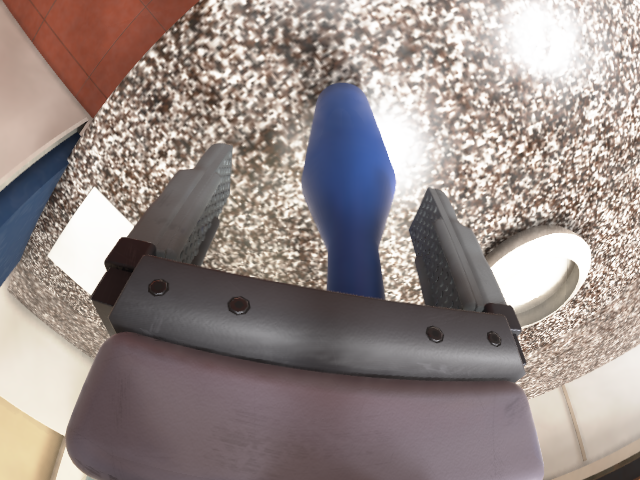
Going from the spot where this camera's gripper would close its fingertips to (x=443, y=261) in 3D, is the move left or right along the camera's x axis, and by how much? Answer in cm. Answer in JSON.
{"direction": "right", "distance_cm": 4.6}

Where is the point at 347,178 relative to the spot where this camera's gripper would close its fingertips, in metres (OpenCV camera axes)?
(0.011, -0.007, 0.008)

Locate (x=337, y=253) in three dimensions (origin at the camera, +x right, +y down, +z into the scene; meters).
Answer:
(0.007, 0.006, 0.134)

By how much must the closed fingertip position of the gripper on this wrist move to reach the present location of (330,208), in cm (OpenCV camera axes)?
(0.2, 0.9, 0.2)

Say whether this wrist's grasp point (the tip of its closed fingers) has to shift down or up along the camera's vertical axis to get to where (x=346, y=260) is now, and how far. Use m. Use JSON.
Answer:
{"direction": "down", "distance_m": 0.033}

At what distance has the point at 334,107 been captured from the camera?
0.238 metres

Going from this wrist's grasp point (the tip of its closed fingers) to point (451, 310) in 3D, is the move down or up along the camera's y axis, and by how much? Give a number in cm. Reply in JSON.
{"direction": "down", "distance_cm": 4.2}

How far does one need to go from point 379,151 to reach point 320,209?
54 millimetres

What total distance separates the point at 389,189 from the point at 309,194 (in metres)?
0.045

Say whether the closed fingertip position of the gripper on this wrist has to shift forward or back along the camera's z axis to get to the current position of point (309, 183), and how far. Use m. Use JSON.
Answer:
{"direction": "forward", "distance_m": 0.027}

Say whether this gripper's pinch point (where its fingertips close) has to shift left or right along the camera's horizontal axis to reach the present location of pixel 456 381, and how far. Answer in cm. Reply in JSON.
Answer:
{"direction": "right", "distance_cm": 2.6}

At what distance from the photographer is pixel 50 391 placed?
25.67 inches

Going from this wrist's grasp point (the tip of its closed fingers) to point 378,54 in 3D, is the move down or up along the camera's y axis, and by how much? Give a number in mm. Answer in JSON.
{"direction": "up", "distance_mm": 172}

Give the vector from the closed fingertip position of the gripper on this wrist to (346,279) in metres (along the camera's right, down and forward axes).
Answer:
(0.006, 0.040, -0.032)

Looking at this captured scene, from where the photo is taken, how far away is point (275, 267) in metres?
0.499

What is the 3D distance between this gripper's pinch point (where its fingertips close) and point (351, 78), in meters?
0.221

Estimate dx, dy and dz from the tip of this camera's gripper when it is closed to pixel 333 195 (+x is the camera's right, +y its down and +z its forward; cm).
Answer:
(0.3, 0.3, 0.5)

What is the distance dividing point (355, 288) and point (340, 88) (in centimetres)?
24.4

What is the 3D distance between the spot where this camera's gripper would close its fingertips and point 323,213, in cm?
1.3

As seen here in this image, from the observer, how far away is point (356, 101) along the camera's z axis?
0.837ft
